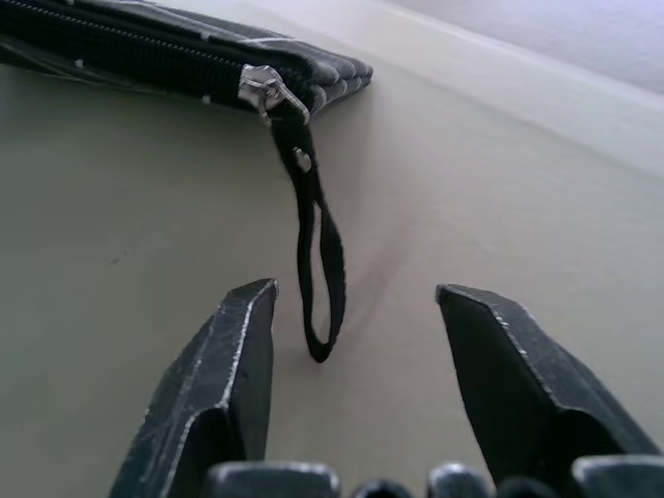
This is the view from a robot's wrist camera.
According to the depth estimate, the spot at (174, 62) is 110mm from the camera.
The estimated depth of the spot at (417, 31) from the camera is 223mm.
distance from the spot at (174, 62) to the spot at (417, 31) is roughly 161mm
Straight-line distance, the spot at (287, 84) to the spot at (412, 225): 71mm.
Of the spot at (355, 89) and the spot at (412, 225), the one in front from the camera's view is the spot at (412, 225).
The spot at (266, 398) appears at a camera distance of 74mm.
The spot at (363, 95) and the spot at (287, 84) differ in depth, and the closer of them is the spot at (287, 84).
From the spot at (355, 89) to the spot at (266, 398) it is 150mm.
